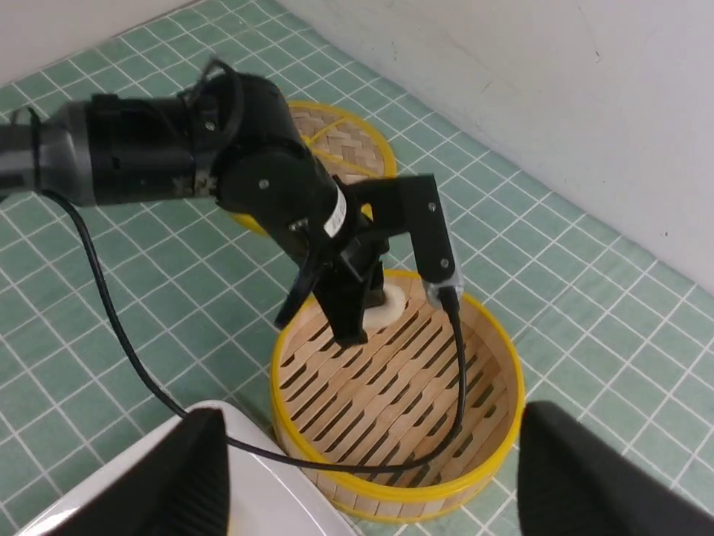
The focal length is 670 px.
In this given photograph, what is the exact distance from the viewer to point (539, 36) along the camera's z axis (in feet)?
2.448

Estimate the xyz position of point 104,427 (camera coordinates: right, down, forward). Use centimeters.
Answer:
(-22.6, 14.3, 60.0)

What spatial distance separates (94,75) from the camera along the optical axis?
35.42 inches

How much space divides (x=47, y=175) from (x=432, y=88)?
65.5cm

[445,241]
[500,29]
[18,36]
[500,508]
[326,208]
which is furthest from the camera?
[18,36]

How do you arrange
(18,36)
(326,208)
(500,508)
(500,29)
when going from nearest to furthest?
(326,208) < (500,508) < (500,29) < (18,36)

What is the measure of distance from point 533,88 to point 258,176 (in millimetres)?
531

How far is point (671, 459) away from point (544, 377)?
0.435 ft

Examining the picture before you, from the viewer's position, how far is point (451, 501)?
55.1 centimetres

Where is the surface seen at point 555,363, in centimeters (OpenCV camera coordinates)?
(20.1, 9.7, 68.6)

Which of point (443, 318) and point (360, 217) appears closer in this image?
point (360, 217)

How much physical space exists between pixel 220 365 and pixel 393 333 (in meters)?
0.171

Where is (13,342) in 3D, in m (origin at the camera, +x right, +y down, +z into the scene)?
(-0.330, 0.071, 0.645)

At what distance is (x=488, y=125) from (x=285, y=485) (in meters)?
0.523

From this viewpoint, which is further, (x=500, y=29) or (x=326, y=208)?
(x=500, y=29)

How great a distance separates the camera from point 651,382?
68.2 centimetres

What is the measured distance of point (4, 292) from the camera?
67.8 centimetres

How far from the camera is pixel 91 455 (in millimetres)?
584

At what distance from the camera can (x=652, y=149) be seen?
28.32 inches

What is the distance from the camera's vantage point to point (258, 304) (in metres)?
0.696

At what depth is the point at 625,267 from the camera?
0.772 meters

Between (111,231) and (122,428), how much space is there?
9.33 inches
